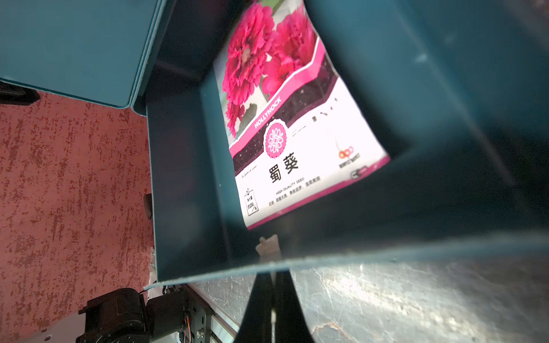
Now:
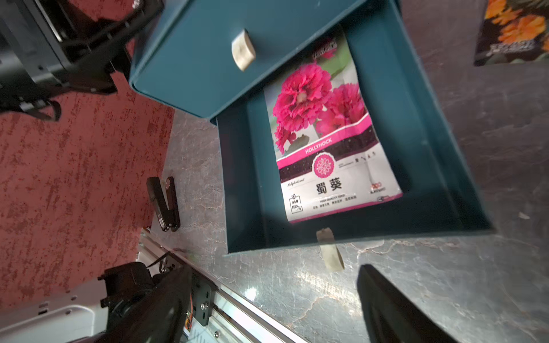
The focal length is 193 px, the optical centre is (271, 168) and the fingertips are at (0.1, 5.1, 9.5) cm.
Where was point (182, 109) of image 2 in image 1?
[95, 101]
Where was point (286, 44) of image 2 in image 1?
out of view
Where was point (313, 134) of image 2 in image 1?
[260, 99]
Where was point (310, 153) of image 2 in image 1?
[260, 126]
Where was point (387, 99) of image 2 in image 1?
[348, 8]
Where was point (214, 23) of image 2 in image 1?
out of view
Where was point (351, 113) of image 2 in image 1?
[302, 52]
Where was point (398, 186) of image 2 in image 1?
[380, 145]
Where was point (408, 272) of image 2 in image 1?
[440, 289]
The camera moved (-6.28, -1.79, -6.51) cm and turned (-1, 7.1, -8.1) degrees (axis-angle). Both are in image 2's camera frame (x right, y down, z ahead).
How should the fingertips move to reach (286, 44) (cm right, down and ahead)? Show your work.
Same point in image 1: out of view, so can't triangulate
Depth by eye ≈ 14.6 cm
Right of the camera ≈ 1.1 cm
Down from the camera ≈ -8.8 cm
Offset = (right, down, depth) - fingertips = (1.1, -8.8, 14.6) - (0.1, 5.1, 9.5) = (1.0, -13.9, 5.1) cm
Between the fingers? no
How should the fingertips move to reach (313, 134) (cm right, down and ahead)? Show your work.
Same point in image 1: (260, 99)
Lens distortion: small
Without the rotation = (260, 99) rotated by (1, -7.1, 8.1) degrees = (246, 92)
Disparity in x = 246 - 313 = -67 px
Pixels from centre = 246 - 271 = -25 px
Depth = (focal length · move right - pixels from centre · move ahead) / disparity = (193 · (-6.28) - (-25) · (-6.51)) / (-67) = (-1212.04 - 162.75) / (-67) = -1374.79 / (-67) = 20.5 cm
Right of the camera ≈ 4.5 cm
Down from the camera ≈ -3.3 cm
Offset = (right, down, depth) - fingertips = (4.5, -3.3, 20.5) - (0.1, 5.1, 9.5) = (4.4, -8.4, 11.0) cm
Between the fingers? no
